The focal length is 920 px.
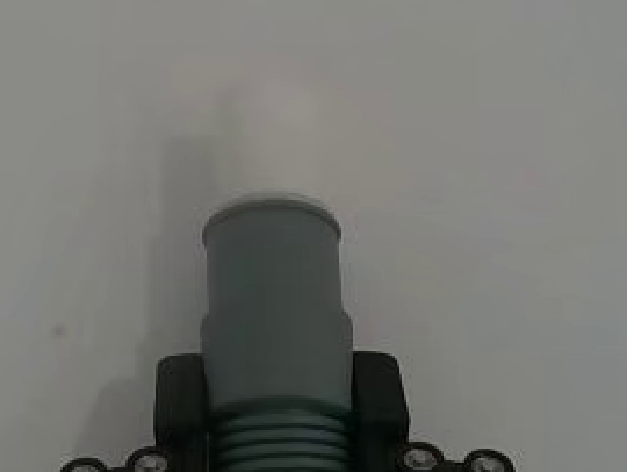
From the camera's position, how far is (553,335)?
0.596ft

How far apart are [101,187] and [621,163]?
0.11 meters

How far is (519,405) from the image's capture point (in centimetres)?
17.4

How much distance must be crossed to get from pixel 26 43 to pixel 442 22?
0.312 feet

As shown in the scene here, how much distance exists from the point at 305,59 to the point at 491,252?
0.06 m

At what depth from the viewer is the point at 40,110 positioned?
0.19 m

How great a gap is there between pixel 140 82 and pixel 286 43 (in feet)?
0.11

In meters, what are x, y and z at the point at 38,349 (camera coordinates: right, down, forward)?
(-0.052, 0.022, 0.169)

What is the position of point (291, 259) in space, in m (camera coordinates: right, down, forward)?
(-0.004, 0.004, 0.160)

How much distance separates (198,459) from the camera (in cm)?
14.3

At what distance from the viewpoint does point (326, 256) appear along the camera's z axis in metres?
0.16

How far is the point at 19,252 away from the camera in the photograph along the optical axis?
178 millimetres

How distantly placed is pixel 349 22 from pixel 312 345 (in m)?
0.09

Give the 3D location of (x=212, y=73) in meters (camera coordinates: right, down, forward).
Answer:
(-0.023, -0.036, 0.206)

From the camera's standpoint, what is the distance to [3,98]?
194 millimetres

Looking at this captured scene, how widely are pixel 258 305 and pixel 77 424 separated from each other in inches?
1.63

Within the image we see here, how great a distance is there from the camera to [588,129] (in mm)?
208

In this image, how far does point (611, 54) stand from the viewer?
0.22m
